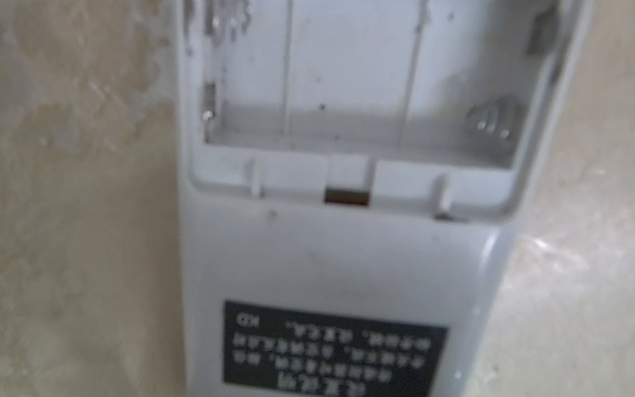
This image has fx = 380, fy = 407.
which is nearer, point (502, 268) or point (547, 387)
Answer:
point (502, 268)
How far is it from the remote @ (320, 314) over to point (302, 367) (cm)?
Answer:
1.1
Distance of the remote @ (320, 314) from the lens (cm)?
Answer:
6.2
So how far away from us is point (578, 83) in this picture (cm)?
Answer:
7.0
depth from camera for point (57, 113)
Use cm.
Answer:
6.9
